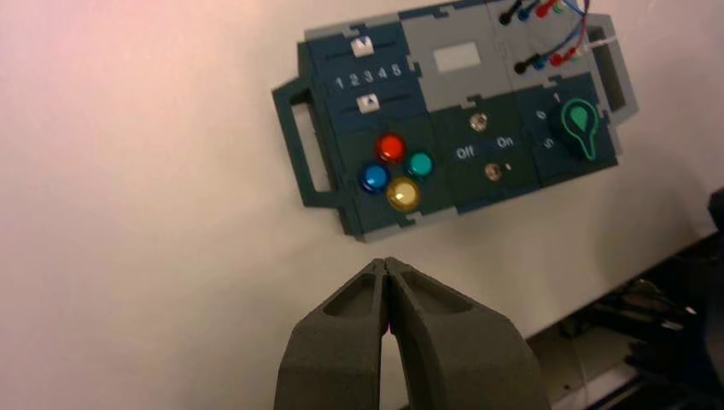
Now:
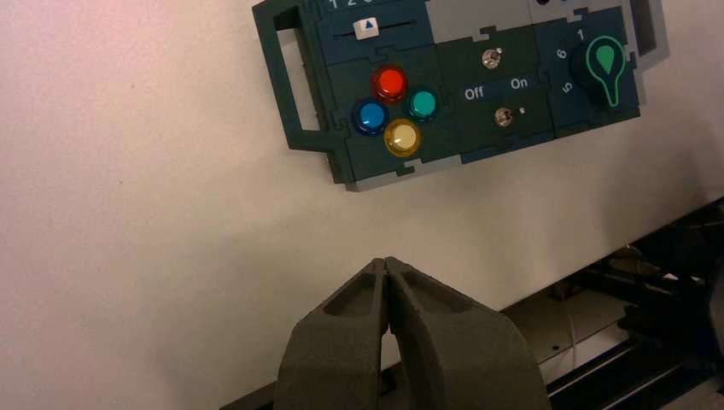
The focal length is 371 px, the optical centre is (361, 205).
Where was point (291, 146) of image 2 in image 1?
[306, 204]
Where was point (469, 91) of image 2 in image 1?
[460, 151]
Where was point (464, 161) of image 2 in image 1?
[459, 211]
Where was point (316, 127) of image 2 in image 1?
[327, 188]
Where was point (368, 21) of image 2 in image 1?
[369, 97]
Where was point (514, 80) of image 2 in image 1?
[500, 139]
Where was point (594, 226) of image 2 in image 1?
[591, 265]
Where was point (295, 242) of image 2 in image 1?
[310, 289]
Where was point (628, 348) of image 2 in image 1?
[636, 386]
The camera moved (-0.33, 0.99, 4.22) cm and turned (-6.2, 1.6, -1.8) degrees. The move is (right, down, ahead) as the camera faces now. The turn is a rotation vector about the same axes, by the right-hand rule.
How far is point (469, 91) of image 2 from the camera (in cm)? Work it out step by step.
Same point in image 1: (460, 151)
Lens distortion: small
With the camera's turn undone = (460, 151) rotated by (6.2, -1.6, 1.8) degrees = (453, 113)
Disparity in y = 113 - 91 = 22 px
Pixels from centre = 113 - 205 = -92 px
Depth = (focal length * move down - pixels from centre * move ahead) / disparity = (371 * 0.99 - (-92) * 4.22) / 22 = (367.29 - (-388.24)) / 22 = 755.53 / 22 = 34.3 cm
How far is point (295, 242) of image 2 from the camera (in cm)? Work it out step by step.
Same point in image 1: (310, 289)
Lens distortion: small
With the camera's turn undone = (310, 289) rotated by (6.2, -1.6, 1.8) degrees = (298, 246)
Disparity in y = 246 - 242 = 4 px, too small to triangulate
Estimated depth ≈ 40.3 cm
